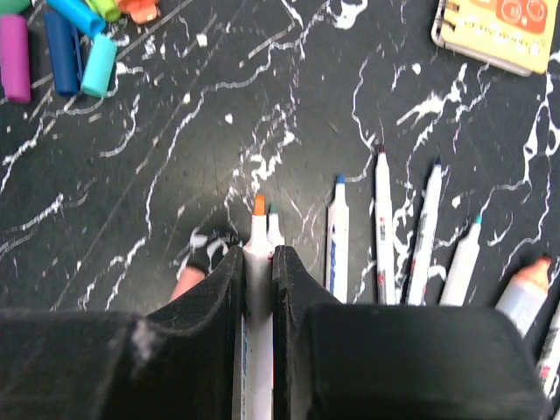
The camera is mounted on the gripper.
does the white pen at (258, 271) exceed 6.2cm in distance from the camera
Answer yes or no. Yes
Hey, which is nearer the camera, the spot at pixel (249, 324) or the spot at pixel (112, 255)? The spot at pixel (249, 324)
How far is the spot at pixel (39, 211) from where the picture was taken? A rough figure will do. ~19cm
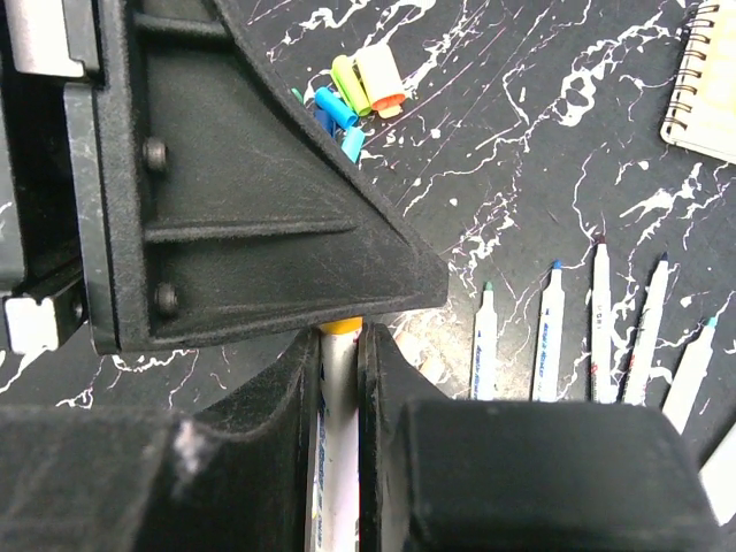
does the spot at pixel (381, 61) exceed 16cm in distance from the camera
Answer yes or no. Yes
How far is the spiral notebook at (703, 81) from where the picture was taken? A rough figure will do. ~28cm
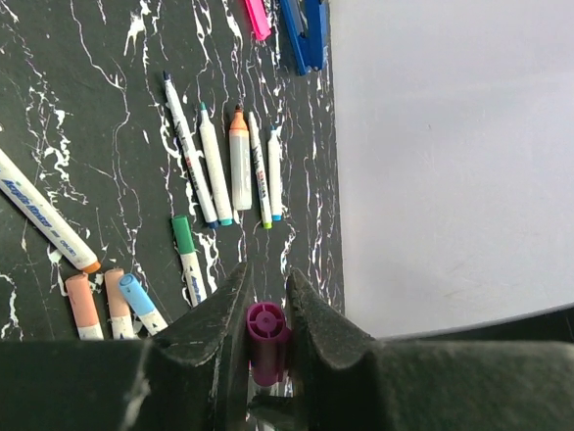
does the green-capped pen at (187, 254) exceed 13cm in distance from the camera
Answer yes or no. Yes
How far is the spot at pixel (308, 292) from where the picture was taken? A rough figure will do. ~11cm
